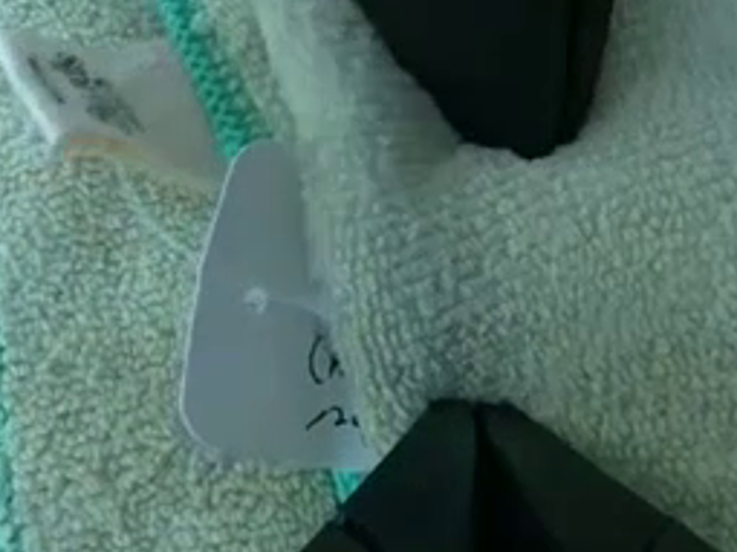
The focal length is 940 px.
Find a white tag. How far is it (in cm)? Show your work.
Pixel: (270, 391)
Endpoints: (187, 341), (321, 303)
Apparent span = sqrt((321 - 187)**2 + (341 - 303)**2) = 139 px
Real span ~ 1.6 cm
Distance = focal length * real span / apparent span = 940 * 1.6 / 139 = 10.8 cm
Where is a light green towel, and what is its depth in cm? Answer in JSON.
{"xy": [700, 345], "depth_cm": 9.9}
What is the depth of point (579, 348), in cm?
10.1
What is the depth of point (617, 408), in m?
0.10
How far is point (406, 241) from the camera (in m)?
0.10
